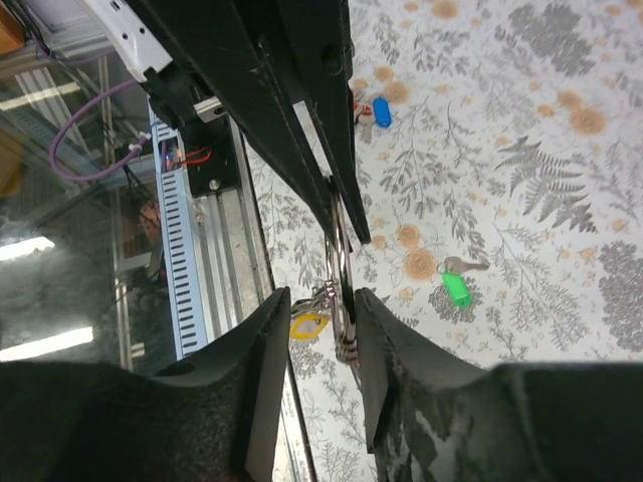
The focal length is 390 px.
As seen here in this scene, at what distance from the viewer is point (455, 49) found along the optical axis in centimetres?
59.2

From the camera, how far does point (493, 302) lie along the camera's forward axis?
46.4 cm

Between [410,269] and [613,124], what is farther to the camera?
[613,124]

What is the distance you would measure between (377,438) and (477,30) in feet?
2.196

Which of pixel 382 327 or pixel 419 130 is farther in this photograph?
pixel 419 130

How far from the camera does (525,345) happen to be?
17.53 inches

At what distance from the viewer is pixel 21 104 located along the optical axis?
2.065 feet

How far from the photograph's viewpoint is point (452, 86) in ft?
1.870

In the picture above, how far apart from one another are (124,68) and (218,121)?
0.255 metres

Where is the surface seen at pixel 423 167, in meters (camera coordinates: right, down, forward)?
(0.133, -0.106, 0.531)

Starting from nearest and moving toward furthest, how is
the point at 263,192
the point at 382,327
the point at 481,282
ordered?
the point at 382,327 < the point at 481,282 < the point at 263,192

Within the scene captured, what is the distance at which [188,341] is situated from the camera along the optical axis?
0.478 meters

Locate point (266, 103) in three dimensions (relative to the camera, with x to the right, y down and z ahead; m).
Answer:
(-0.020, -0.048, 0.134)

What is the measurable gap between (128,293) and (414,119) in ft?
1.488

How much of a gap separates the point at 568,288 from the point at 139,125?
63.3cm

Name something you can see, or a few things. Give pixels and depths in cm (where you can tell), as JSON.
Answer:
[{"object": "green key", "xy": [454, 289], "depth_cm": 47.0}, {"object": "blue key", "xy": [381, 110], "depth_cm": 55.7}, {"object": "ring", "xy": [342, 271]}]

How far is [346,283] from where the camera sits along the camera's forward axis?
15.2 centimetres

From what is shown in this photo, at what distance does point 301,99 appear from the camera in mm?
145
